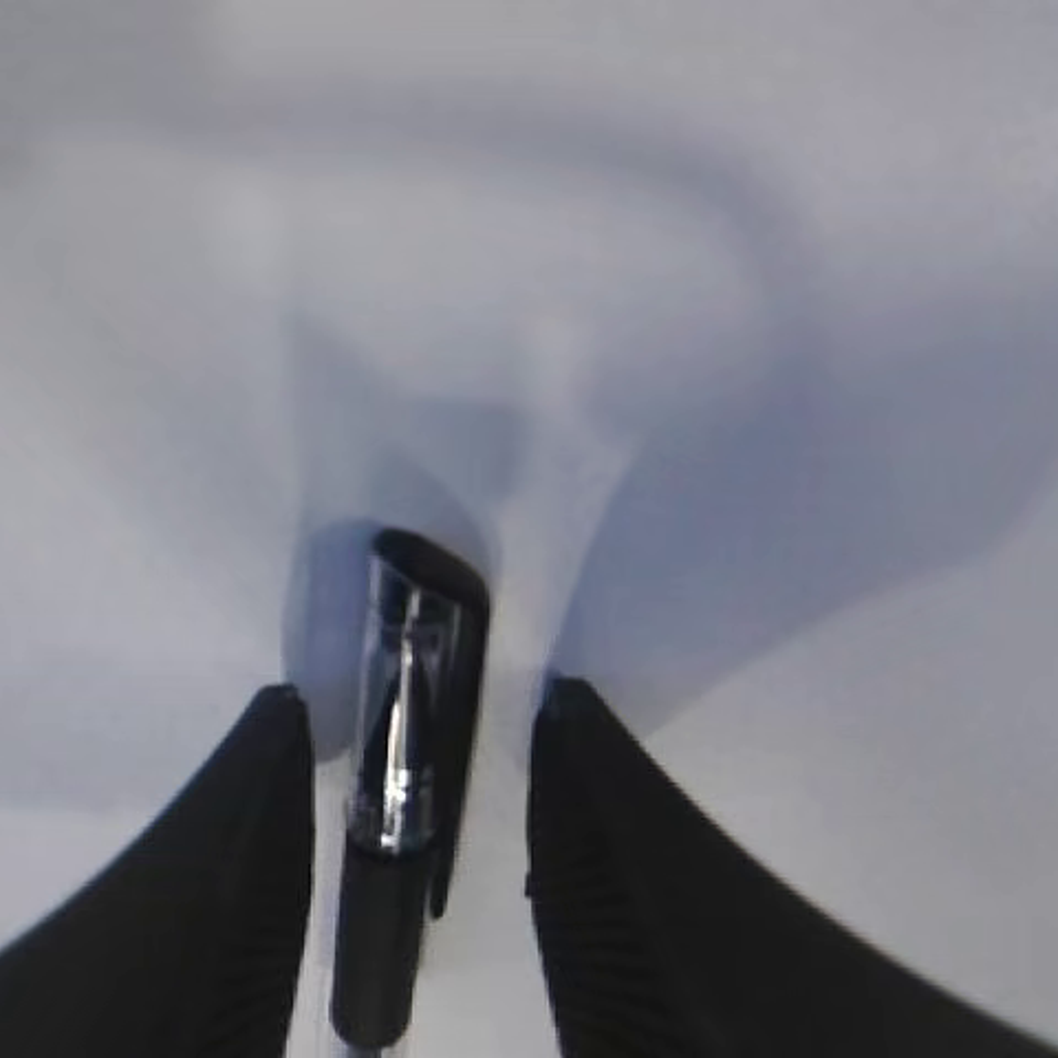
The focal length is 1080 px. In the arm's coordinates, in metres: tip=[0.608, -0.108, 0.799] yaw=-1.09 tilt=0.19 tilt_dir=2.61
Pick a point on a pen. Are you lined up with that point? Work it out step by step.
Pen: pixel (402, 774)
Spot straight below the gripper: (411, 714)
Gap right in the image ≈ 0.000 m
Gap up in the image ≈ -0.002 m
Image right, in the arm's axes = (cos(yaw), sin(yaw)) = (cos(-1.09), sin(-1.09)) = (0.462, -0.887)
Image up, in the arm's axes = (-sin(yaw), cos(yaw)) = (0.887, 0.462)
Move = gap right · image right + gap up · image up = 0.000 · (0.462, -0.887) + (-0.002) · (0.887, 0.462) = (-0.002, -0.001) m
Goal = tip + move = (0.608, -0.108) + (-0.002, -0.001) = (0.606, -0.109) m
Distance to move = √((-0.002)² + (-0.001)²) = 0.002 m
Lined up (within 0.02 m)? 0.002 < 0.02, so yes
